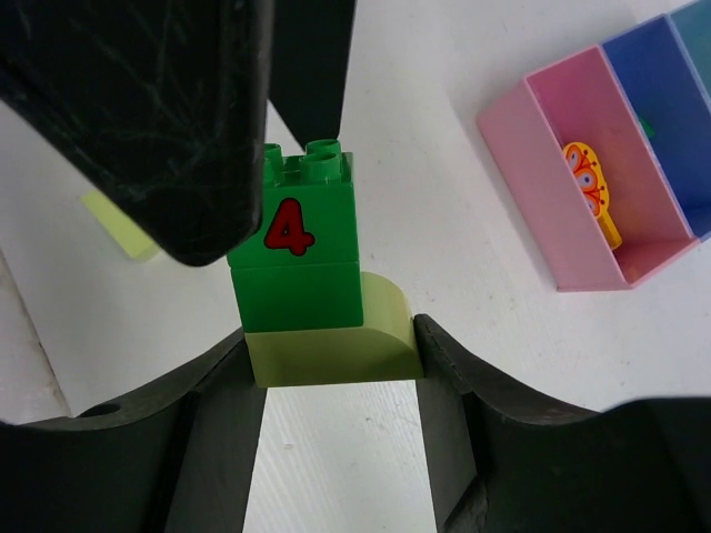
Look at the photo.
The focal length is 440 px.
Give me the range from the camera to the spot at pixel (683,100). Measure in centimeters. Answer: Approximately 35.2 cm.
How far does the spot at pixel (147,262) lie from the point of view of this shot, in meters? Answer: Approximately 0.297 m.
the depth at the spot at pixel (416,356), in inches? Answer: 4.8 in.
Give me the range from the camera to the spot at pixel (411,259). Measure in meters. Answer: About 0.344 m from the camera.
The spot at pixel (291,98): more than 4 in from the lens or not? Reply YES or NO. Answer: YES
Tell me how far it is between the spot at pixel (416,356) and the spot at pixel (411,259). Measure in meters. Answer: Roughly 0.226 m in a straight line.
